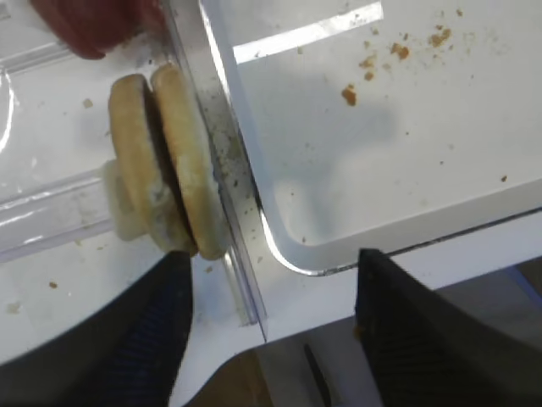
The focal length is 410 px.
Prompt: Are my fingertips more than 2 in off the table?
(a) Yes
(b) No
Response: a

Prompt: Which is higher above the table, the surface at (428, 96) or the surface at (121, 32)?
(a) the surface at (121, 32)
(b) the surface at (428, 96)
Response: a

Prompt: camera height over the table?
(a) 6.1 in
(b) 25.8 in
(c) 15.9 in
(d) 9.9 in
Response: d

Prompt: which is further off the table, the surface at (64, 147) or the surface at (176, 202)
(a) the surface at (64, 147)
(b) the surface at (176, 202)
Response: b

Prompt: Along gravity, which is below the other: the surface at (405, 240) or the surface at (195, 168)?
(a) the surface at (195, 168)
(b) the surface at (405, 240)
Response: b

